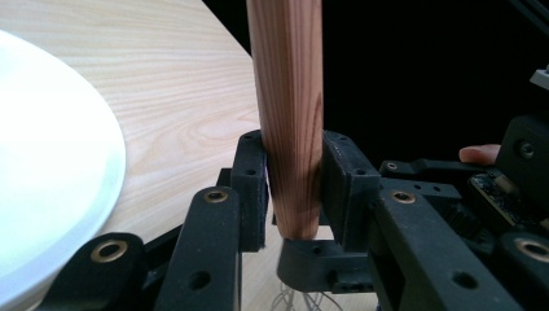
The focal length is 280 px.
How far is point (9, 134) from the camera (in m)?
0.172
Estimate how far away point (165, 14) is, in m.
0.390
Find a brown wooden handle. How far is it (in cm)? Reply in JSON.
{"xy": [285, 21], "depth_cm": 7.2}
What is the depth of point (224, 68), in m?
0.404
